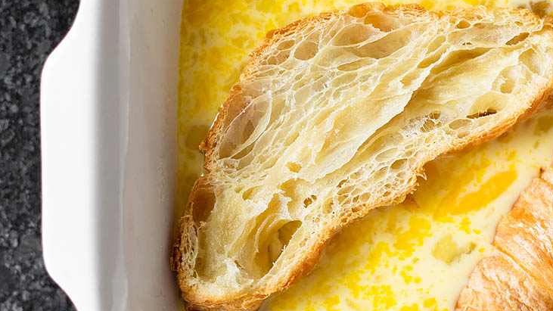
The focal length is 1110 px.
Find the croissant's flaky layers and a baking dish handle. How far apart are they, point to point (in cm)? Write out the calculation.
Croissant's flaky layers: at (352, 134), depth: about 37.6 cm
Baking dish handle: at (70, 169), depth: about 34.5 cm
Offset across the image: about 8.7 cm
Depth offset = 37.6 - 34.5 = 3.1 cm
Total distance = sqrt(offset across the image^2 + depth offset^2) = sqrt(8.7^2 + 3.1^2) = 9.2 cm
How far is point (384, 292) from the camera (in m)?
0.385
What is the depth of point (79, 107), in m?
0.345
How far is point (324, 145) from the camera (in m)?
0.376
